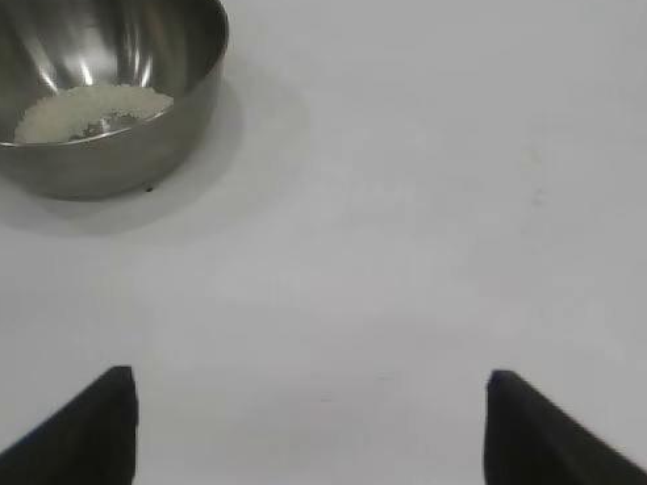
What's the depth of pixel (388, 295) in this frame?
[A] 55.5 cm
[B] 39.5 cm
Answer: [B] 39.5 cm
Is it more than 90 cm from the camera to pixel (258, 90)?
[A] Yes
[B] No
Answer: [B] No
Please verify whether the lens is less than 20 cm from pixel (90, 201).
[A] Yes
[B] No
Answer: [B] No
distance camera pixel (388, 195)
[A] 72.1 cm
[B] 44.9 cm
Answer: [B] 44.9 cm
How far away does pixel (451, 270) sit from the point where this was shot?
[A] 40.7 cm
[B] 75.6 cm
[C] 22.0 cm
[D] 140.1 cm
Answer: [A] 40.7 cm
Which of pixel (633, 440) or pixel (363, 192) is the shorter distance from the camera?
[A] pixel (363, 192)
[B] pixel (633, 440)
Answer: [B] pixel (633, 440)
Between pixel (388, 195) and pixel (363, 192), how far is it?
Answer: 1.7 cm.
